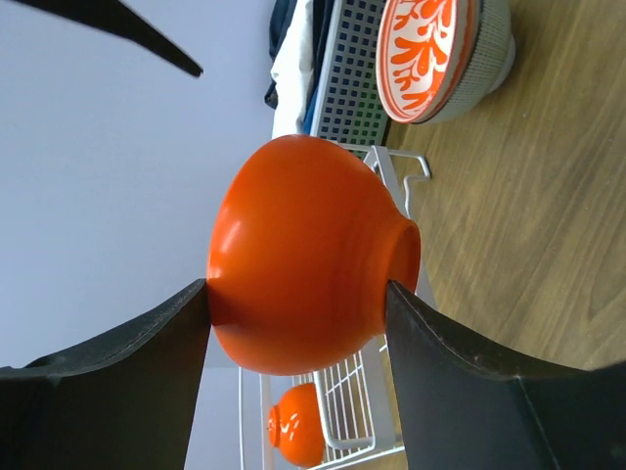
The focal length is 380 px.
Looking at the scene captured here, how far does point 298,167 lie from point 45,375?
0.099 meters

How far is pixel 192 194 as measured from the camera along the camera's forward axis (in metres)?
0.689

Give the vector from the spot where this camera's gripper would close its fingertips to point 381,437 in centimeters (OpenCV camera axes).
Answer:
(4.5, 9.7, 7.5)

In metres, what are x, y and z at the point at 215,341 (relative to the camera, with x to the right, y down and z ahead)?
(-0.222, 0.226, 0.851)

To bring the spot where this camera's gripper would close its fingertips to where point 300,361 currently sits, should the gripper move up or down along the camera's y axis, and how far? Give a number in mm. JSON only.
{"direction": "down", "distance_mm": 26}

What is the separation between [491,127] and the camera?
0.301 metres

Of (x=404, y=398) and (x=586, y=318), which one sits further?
(x=586, y=318)

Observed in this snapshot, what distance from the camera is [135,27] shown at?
13.3 cm

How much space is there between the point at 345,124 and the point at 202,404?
0.649 m

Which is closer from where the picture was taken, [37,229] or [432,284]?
[432,284]

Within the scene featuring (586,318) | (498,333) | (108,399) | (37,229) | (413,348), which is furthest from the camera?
(37,229)

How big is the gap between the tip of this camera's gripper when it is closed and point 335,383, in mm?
472

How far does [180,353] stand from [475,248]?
10.39 inches

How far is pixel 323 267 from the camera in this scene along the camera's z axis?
0.129 m

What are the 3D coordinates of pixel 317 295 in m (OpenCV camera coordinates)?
(0.001, 0.019, 0.129)

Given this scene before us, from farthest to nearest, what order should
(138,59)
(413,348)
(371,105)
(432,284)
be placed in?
(138,59) > (371,105) > (432,284) > (413,348)

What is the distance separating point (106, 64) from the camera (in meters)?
0.567

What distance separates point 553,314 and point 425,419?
19.3 cm

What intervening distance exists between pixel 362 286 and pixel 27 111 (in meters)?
0.654

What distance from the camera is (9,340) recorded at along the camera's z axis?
0.722m

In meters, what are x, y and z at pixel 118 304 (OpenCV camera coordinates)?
(-0.388, 0.127, 0.750)

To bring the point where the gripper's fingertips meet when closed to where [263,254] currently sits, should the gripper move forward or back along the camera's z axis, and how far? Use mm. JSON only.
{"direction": "back", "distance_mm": 22}

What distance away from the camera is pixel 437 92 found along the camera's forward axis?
25.4cm

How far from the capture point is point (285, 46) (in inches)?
21.26

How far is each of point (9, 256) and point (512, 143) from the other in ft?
2.543

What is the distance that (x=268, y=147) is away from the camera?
0.489 ft
